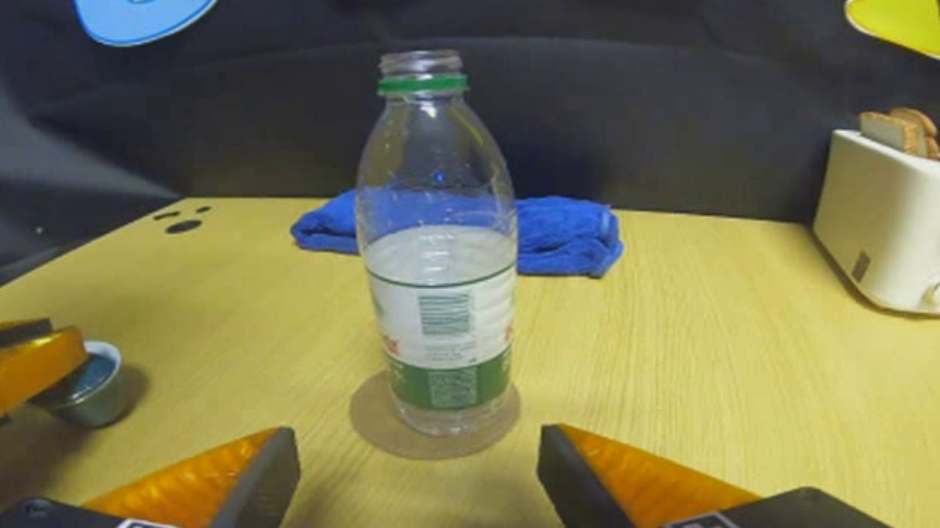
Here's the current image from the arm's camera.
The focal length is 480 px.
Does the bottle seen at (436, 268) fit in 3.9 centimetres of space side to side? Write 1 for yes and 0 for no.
0
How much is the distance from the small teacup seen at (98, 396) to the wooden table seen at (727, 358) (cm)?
43.3
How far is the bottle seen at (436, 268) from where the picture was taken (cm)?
18.9
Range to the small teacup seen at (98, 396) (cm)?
25.8
